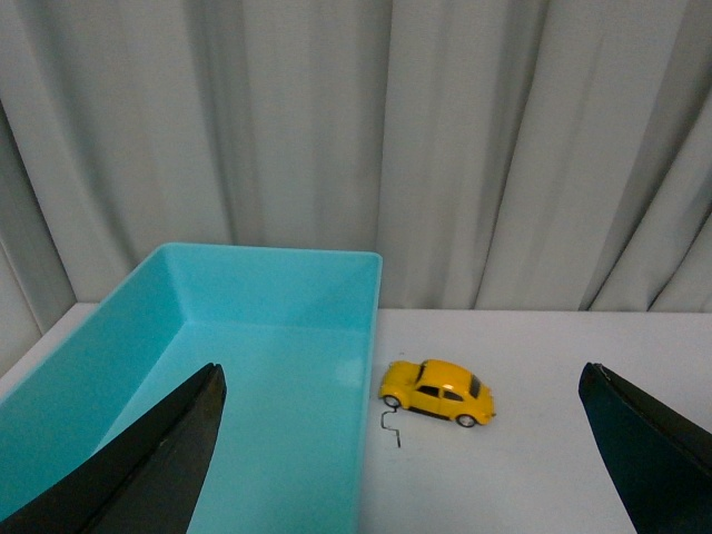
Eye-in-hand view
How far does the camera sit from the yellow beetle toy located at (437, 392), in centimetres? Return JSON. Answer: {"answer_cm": 39.9}
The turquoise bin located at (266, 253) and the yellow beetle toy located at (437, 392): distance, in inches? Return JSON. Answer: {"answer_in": 8.7}
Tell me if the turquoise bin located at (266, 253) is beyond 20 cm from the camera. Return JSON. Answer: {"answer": true}
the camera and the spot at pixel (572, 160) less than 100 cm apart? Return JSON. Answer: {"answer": true}
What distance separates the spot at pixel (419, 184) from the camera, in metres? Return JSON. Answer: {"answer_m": 0.458}
